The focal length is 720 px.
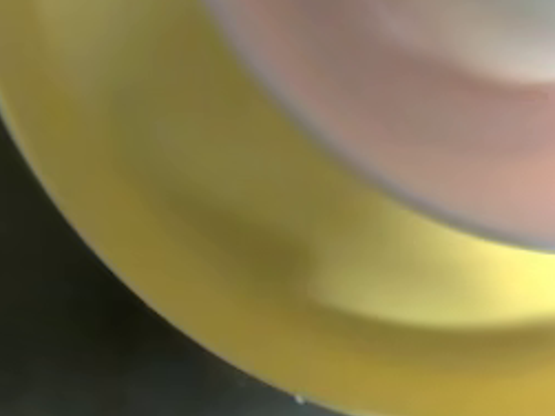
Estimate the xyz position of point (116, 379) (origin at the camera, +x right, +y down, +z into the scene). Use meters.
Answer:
(-0.030, 0.033, 0.139)

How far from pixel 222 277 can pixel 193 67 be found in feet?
0.123

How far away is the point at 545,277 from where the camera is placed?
13.4 cm

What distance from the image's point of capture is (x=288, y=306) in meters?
0.129

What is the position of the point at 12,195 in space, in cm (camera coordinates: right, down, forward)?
(-4.8, -0.2, 14.1)

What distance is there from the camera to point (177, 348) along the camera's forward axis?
140mm

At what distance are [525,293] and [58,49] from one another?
0.094 meters

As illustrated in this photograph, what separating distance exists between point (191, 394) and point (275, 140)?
51mm

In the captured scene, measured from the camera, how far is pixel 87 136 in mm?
125

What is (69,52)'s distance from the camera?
0.128 metres

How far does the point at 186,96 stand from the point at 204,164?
0.041 ft

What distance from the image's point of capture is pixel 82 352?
140 mm

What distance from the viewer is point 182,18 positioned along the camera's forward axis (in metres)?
0.133

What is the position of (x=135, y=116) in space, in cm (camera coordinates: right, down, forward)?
(-2.4, -1.6, 13.0)

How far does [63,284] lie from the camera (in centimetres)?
14.0

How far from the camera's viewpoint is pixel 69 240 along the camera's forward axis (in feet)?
0.463

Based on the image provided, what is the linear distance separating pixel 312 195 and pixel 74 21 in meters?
0.050
